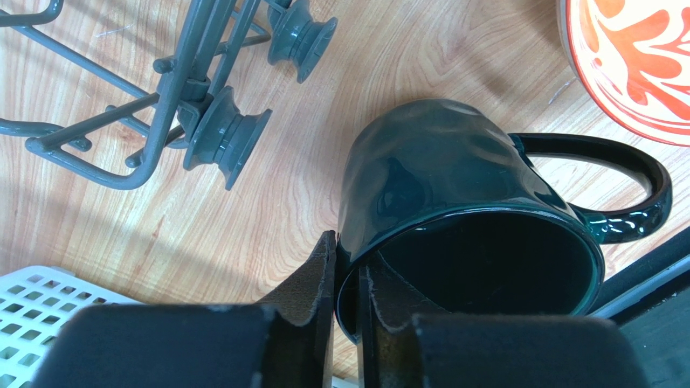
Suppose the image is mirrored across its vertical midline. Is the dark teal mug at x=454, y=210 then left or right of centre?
left
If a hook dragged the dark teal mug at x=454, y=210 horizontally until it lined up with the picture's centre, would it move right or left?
left
